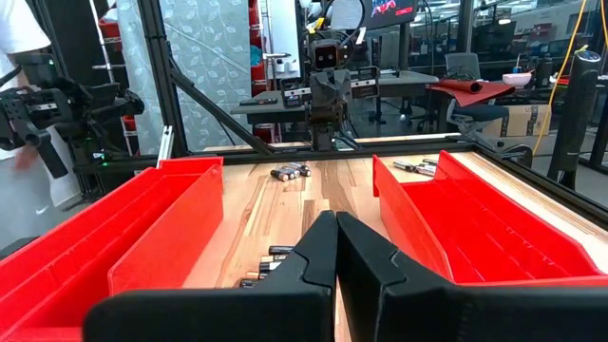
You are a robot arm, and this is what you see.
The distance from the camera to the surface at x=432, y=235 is 257 mm.
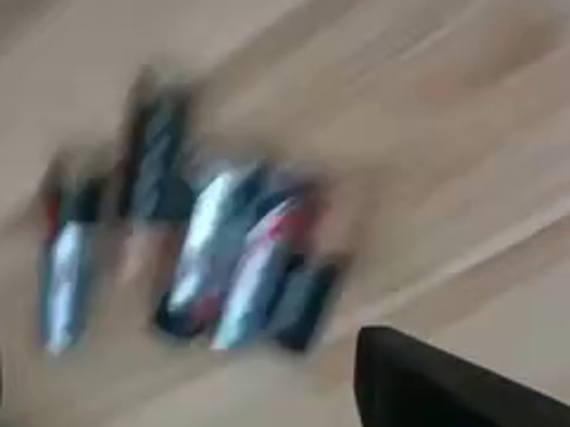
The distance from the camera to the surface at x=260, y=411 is 231 mm.
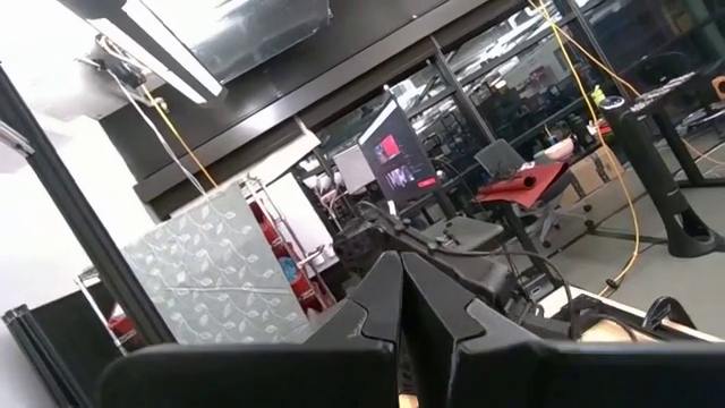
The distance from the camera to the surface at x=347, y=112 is 3642 mm.
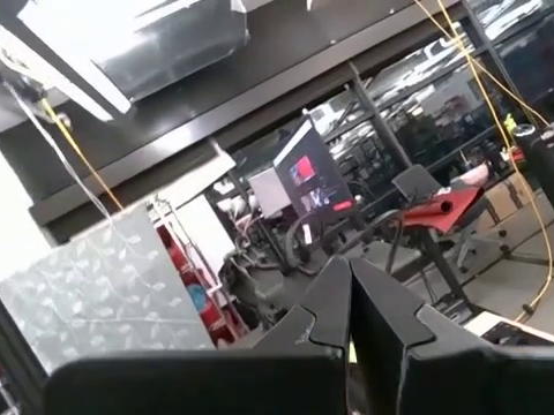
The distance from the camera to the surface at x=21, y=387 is 597 mm.
